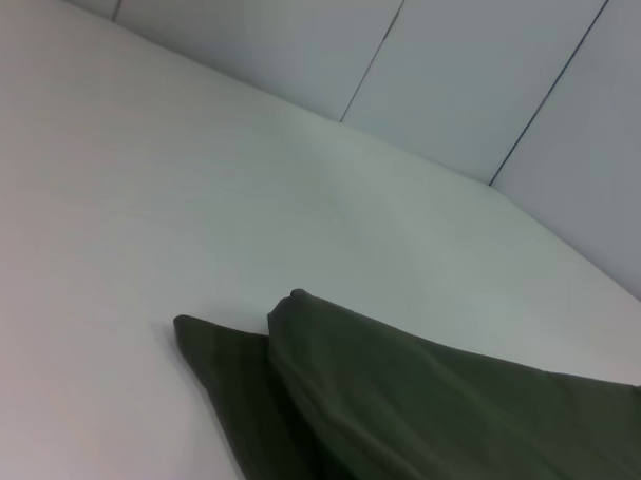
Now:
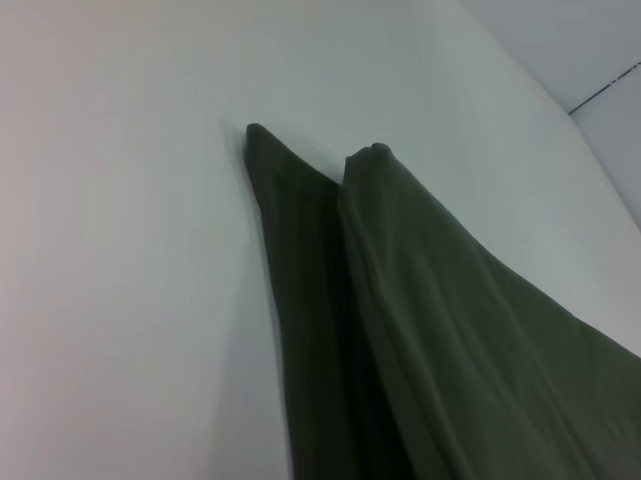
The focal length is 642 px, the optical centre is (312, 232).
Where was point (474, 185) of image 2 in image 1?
[411, 284]
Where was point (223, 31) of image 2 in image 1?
[123, 239]
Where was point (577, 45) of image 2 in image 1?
[467, 126]
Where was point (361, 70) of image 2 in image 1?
[269, 222]
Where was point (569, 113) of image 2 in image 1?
[489, 184]
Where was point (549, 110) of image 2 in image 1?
[467, 188]
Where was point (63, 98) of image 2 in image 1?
out of view
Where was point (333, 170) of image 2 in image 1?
[262, 324]
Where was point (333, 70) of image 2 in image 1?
[241, 233]
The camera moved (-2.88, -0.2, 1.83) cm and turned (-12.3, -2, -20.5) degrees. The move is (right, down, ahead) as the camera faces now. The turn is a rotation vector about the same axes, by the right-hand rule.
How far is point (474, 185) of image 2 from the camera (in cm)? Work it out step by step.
Match in image 1: (411, 284)
Lens distortion: small
With the camera's turn undone = (411, 284) rotated by (12.3, 2, 20.5) degrees = (434, 184)
Parallax in x = 434 - 474 = -40 px
Pixels from centre = 434 - 312 = 122 px
Depth = (focal length · move right - pixels from centre · move ahead) / parallax = (642 · (-2.88) - 122 · 1.83) / (-40) = (-1848.96 - 223.26) / (-40) = -2072.22 / (-40) = 51.8 cm
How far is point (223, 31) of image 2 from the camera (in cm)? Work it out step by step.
Match in image 1: (123, 239)
Lens distortion: small
With the camera's turn undone = (123, 239) rotated by (12.3, 2, 20.5) degrees = (176, 38)
Parallax in x = 176 - 223 = -47 px
Pixels from centre = 176 - 312 = -136 px
Depth = (focal length · move right - pixels from centre · move ahead) / parallax = (642 · (-2.88) - (-136) · 1.83) / (-47) = (-1848.96 - (-248.88)) / (-47) = -1600.08 / (-47) = 34.0 cm
